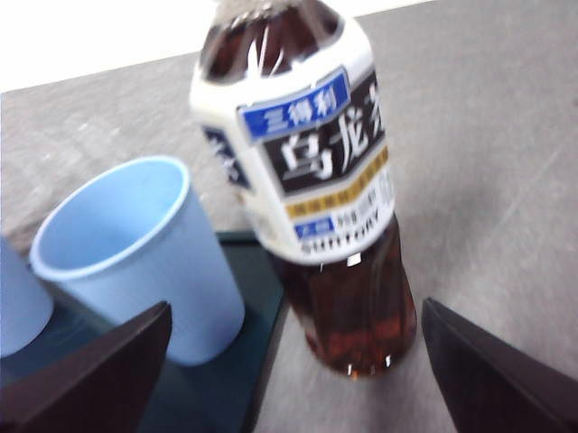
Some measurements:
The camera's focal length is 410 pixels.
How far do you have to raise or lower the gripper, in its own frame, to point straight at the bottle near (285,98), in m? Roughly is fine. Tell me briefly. It's 0.06 meters up.
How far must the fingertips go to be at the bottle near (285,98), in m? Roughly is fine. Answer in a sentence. The Euclidean distance from the gripper fingertips to the bottle near (285,98) is 0.06 meters.
